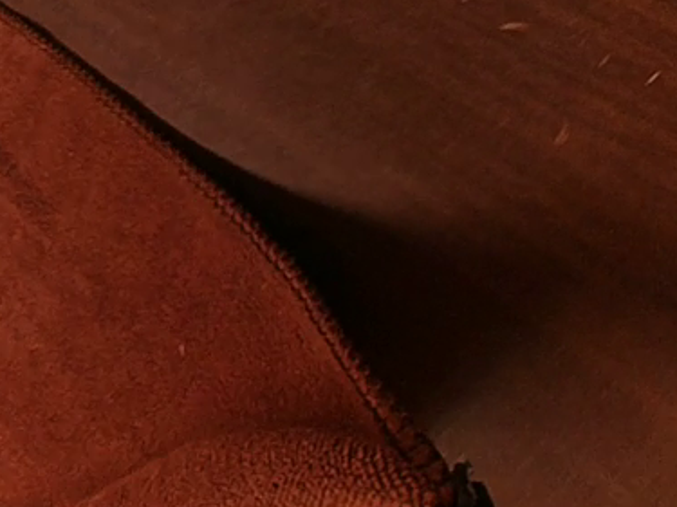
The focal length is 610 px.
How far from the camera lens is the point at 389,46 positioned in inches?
6.35

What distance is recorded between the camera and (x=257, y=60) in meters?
0.177

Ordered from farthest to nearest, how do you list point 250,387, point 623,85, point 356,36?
point 250,387 → point 356,36 → point 623,85

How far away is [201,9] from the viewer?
183mm

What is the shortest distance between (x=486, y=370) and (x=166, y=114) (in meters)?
0.126

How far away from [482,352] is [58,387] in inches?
6.45

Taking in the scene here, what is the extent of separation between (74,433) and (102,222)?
0.283 ft

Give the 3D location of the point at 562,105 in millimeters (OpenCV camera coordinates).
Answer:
(57, -38, 146)

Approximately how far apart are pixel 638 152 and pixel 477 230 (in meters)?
0.047

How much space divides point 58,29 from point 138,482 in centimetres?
16.9

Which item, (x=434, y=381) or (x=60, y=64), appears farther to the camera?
(x=60, y=64)

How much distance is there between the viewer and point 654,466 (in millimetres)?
146

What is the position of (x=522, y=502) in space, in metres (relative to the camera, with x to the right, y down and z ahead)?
(0.050, 0.073, 0.160)

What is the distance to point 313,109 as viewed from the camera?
0.562 ft

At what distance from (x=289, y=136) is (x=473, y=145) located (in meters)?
0.054

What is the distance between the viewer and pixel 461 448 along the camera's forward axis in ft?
0.542

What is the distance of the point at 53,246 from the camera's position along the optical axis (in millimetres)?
216

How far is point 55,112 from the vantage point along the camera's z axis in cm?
20.9

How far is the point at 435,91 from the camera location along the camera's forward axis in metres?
0.158

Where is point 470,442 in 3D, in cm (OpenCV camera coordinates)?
(3.5, 5.4, 16.4)

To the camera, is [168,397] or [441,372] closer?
[441,372]

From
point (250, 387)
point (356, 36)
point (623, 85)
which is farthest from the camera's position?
point (250, 387)
